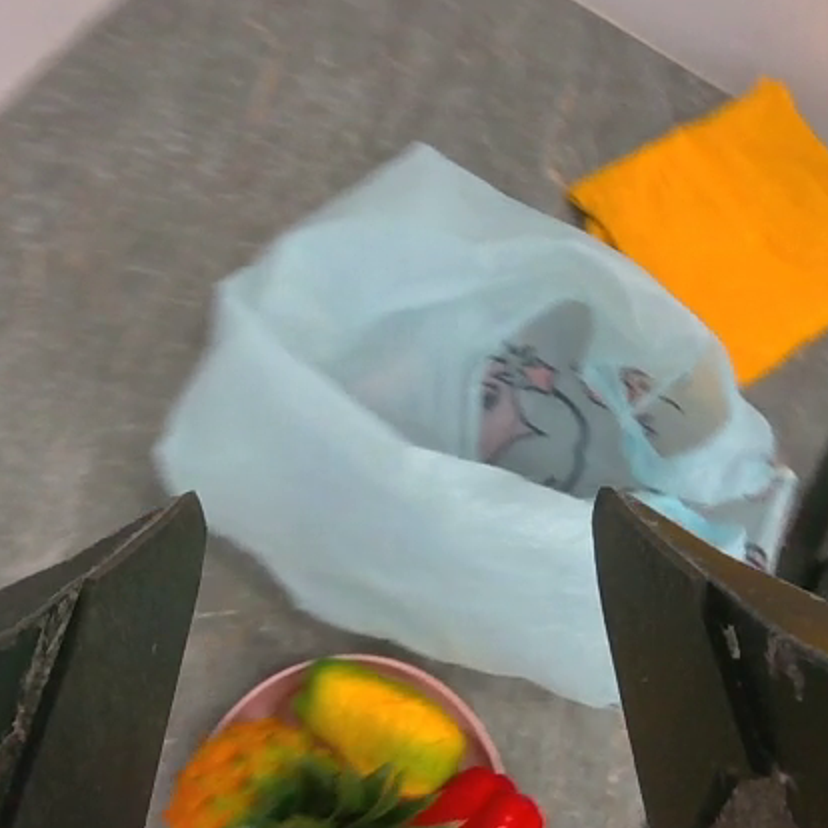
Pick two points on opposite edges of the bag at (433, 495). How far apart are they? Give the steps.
True span ≈ 30.5 cm
Edges: (325, 620), (633, 265)
Span in pixels = √((633 - 325)² + (620 - 265)²) = 470 px
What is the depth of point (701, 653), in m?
0.097
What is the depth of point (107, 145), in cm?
62.8
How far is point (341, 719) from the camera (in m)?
0.459
